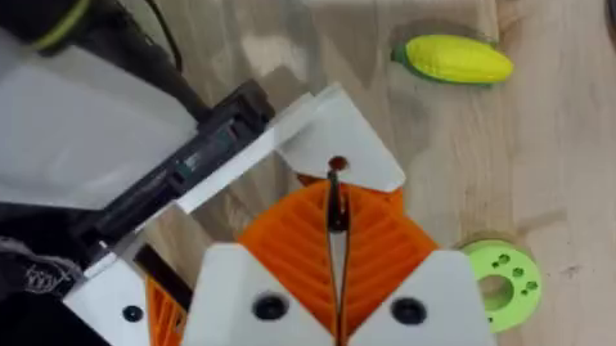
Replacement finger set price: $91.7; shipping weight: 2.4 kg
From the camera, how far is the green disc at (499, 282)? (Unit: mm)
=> approximately 410 mm
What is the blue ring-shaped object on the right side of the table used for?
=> The ring-shaped object on the right is green, not blue, and its use isn't clear from the photo.
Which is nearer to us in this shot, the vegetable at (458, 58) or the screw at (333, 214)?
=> the screw
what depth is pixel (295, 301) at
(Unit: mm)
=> approximately 135 mm
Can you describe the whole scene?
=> The view looks down past a gripper with orange ridged fingers and white parts onto a pale wooden surface. A yellow corn-shaped item lies near the top, and a light green disc with a hole in it sits at the right. Black and white equipment fills much of the left side.
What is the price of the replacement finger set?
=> The replacement finger set costs $91.7.
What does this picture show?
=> An orange and white gripper is over a light wooden surface with a toy-like ear of corn and a green ring-shaped object on it.
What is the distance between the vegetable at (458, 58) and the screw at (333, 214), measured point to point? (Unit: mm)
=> approximately 208 mm
